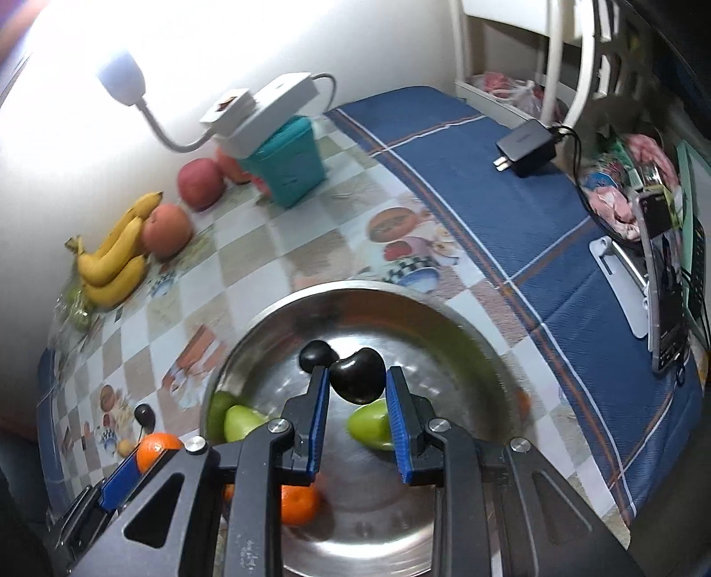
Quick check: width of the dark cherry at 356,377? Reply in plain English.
Approximately 26 mm.

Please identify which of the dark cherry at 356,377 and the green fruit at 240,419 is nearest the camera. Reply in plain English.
the dark cherry

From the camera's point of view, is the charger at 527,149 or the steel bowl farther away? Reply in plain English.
The charger is further.

